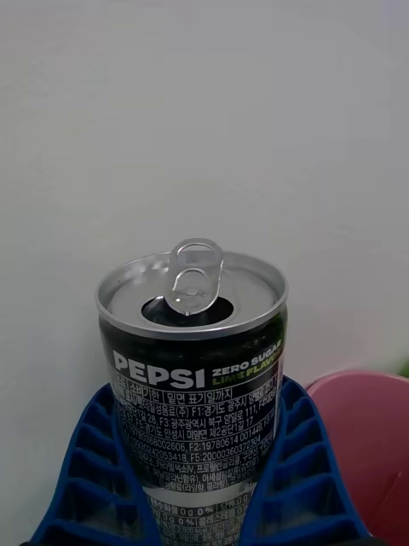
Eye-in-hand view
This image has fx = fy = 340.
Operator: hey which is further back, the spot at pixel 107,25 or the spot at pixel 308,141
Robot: spot at pixel 308,141
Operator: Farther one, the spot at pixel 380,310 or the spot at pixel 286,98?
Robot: spot at pixel 380,310
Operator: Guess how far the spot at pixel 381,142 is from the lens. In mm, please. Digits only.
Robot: 208
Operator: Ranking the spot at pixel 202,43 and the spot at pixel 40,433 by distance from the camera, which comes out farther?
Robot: spot at pixel 40,433
